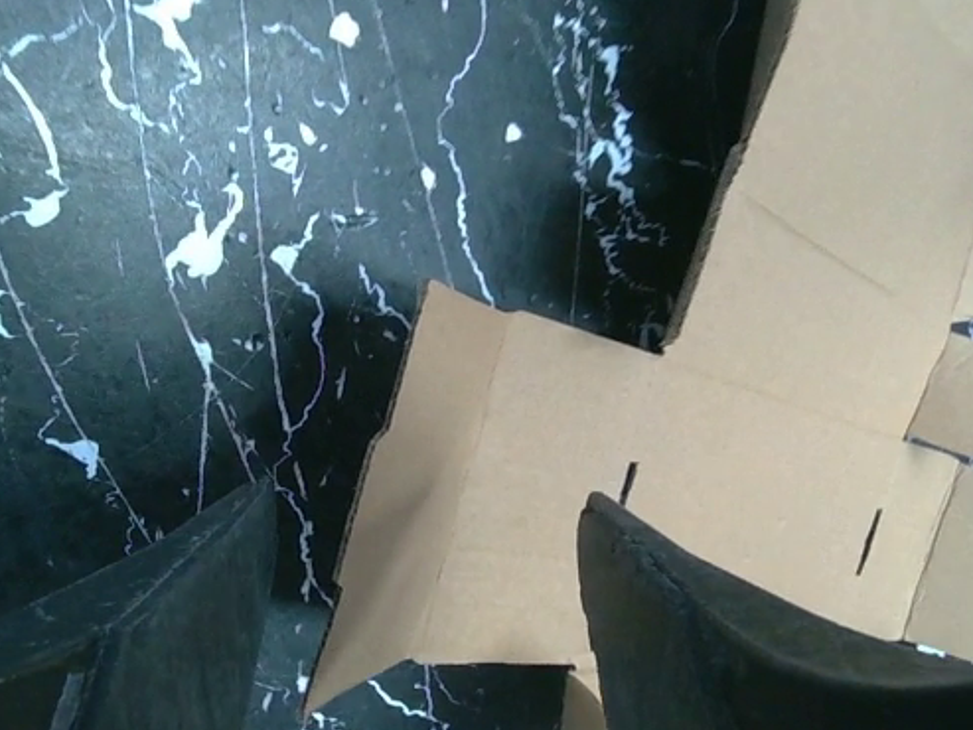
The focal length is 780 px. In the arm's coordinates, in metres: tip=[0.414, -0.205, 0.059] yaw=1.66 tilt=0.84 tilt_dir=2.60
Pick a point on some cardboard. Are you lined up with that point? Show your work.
Cardboard: at (891, 208)
Spot straight below the gripper: (403, 497)
Offset right in the picture ~ 0.209 m
Offset up in the picture ~ 0.062 m
Picture right, in the arm's axes = (cos(yaw), sin(yaw)) = (cos(1.66), sin(1.66)) = (-0.089, 0.996)
Picture up, in the arm's axes = (-sin(yaw), cos(yaw)) = (-0.996, -0.089)
Move = offset right * picture right + offset up * picture up = 0.209 * (-0.089, 0.996) + 0.062 * (-0.996, -0.089) = (-0.080, 0.203) m
New position = tip + move = (0.414, -0.205) + (-0.080, 0.203) = (0.334, -0.002) m
Distance to move = sqrt((-0.080)**2 + 0.203**2) = 0.218 m
Lined up (within 0.02 m)? 0.218 >= 0.02, so no
